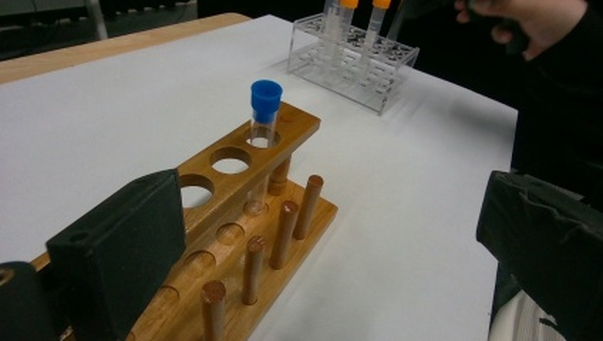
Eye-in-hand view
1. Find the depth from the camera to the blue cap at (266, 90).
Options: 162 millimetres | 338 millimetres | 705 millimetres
162 millimetres
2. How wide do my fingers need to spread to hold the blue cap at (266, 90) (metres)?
0.014 metres
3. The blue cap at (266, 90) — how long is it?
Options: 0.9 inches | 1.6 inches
0.9 inches
